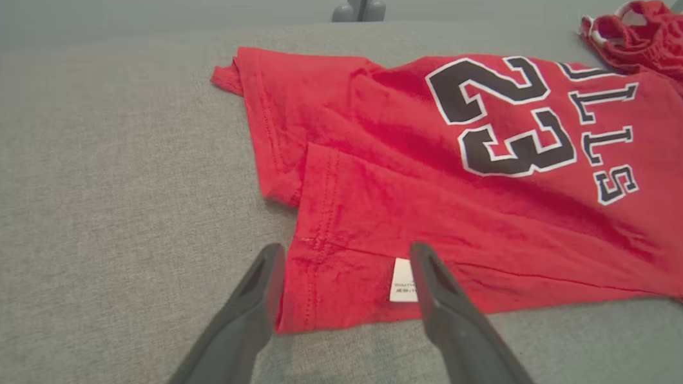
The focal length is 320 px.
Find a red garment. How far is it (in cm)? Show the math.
Location: (574, 222)
Edges: (475, 55), (491, 312)
Size in pixels = √((491 - 475)² + (312 - 55)²) = 257 px
True size ≈ 16.4 cm
Depth = focal length × true size / size in pixels = 320 × 16.4 / 257 = 20.4 cm
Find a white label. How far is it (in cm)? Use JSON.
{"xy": [402, 290], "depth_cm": 15.9}
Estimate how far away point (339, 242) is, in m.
0.166
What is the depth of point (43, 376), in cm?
13.3
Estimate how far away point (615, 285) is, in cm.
18.7
